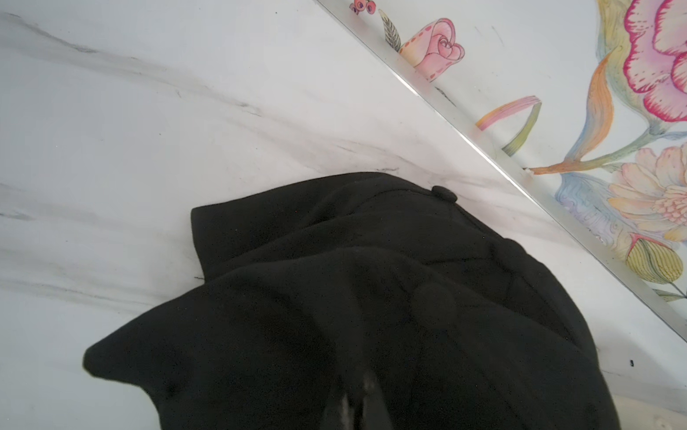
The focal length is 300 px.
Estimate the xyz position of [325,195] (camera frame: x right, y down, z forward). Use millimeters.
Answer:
(-12, -12, 196)

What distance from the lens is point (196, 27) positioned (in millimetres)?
232

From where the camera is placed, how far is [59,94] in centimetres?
19.2

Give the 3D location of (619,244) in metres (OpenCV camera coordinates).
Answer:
(0.300, 0.030, 0.304)

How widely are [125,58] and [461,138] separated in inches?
10.56

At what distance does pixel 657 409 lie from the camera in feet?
0.58

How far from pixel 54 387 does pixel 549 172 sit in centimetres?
40.5

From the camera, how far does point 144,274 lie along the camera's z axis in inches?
6.87

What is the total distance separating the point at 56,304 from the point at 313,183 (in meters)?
0.15

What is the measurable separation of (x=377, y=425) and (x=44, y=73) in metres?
0.26

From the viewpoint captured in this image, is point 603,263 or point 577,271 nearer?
point 577,271

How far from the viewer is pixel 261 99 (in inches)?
9.01

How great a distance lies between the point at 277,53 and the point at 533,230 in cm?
26.7

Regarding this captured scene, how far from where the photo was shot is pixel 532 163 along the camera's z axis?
0.30 metres

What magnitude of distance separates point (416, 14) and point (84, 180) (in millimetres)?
286

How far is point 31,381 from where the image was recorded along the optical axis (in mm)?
149

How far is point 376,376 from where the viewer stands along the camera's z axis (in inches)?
3.56

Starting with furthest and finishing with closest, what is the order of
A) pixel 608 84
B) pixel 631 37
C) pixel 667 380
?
pixel 667 380
pixel 608 84
pixel 631 37

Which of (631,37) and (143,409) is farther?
(631,37)

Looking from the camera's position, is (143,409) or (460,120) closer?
(143,409)

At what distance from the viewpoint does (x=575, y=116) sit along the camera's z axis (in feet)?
0.83

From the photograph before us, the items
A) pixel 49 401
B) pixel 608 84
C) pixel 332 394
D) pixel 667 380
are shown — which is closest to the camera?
pixel 332 394

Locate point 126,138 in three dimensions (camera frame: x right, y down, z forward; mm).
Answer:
(-136, -45, 195)
